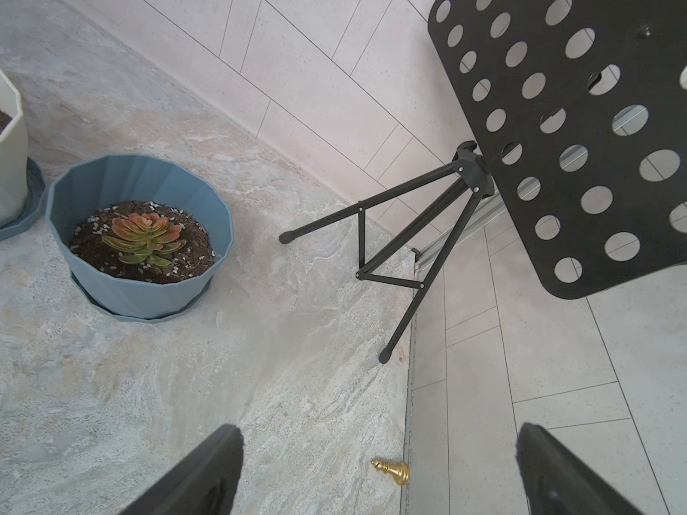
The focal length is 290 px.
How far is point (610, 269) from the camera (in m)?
0.245
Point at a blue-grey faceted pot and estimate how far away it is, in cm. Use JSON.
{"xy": [111, 179], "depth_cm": 29.0}
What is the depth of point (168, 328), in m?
0.350
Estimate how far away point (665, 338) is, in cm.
31.0
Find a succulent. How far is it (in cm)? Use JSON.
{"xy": [145, 233], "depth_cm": 29.2}
